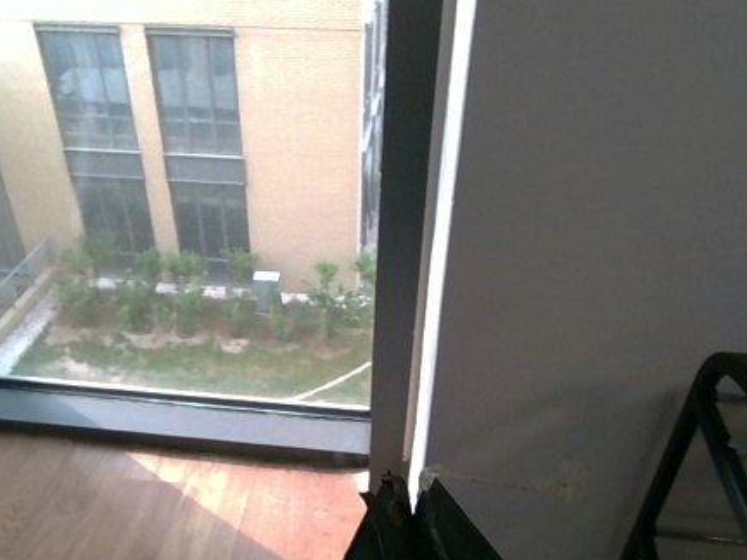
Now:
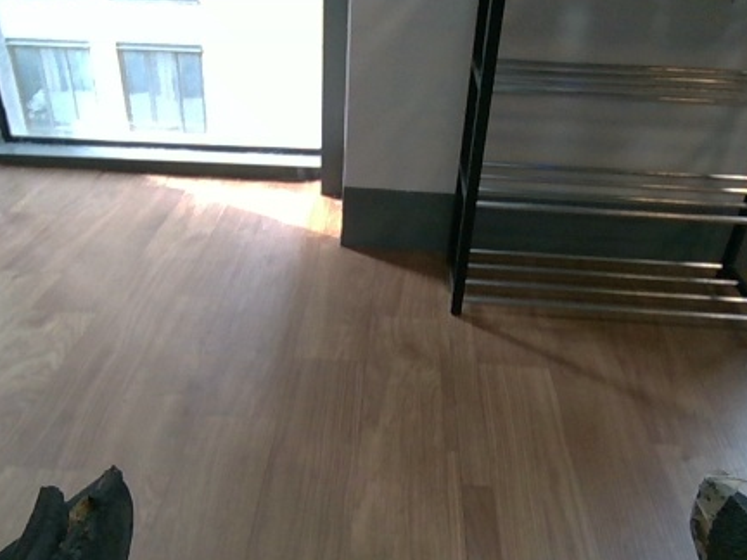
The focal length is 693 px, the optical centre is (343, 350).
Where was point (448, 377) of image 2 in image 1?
hidden
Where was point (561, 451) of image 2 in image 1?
hidden
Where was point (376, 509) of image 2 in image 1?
hidden
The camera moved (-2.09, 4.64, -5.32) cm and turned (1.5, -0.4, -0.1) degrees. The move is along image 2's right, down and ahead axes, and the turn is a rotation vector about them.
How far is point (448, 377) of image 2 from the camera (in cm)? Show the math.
In image 1: hidden, so can't triangulate
Estimated depth ≈ 96.0 cm
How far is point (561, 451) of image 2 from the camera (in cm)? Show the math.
In image 1: hidden, so can't triangulate
Estimated depth ≈ 83.2 cm
